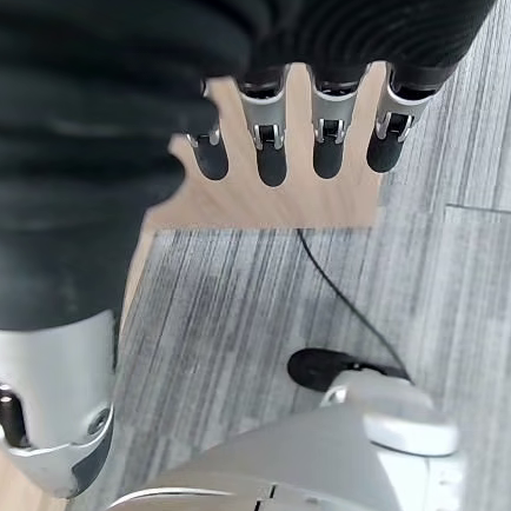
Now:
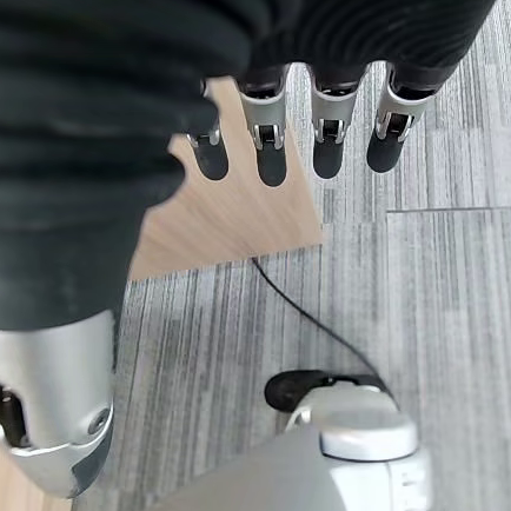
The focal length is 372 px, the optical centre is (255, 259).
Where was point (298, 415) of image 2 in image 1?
[332, 393]
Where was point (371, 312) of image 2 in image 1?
[409, 306]
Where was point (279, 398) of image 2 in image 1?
[302, 373]
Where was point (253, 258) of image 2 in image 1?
[299, 229]
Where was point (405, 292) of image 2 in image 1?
[449, 292]
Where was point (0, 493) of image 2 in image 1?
hidden
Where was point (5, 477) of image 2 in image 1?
hidden
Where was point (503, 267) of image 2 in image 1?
out of view
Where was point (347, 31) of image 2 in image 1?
on the gripper
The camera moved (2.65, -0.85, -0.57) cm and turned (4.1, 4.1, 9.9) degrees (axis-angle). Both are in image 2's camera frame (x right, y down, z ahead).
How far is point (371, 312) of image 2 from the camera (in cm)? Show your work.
In image 1: (409, 306)
Lens distortion: small
With the camera's turn undone = (409, 306) rotated by (-4.1, -4.1, -9.9) degrees = (388, 307)
Shift in x = 388 − 371 = 17 px
Pixels from centre = 388 − 255 = 133 px
Depth = (focal length × move right − pixels from centre × move ahead) / shift = (372 × 2.65 − 133 × (-0.57)) / 17 = (985.8 − (-75.81)) / 17 = 1061.61 / 17 = 62.4 cm
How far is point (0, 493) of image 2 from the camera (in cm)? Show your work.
In image 1: hidden, so can't triangulate
Depth by eye ≈ 57.0 cm
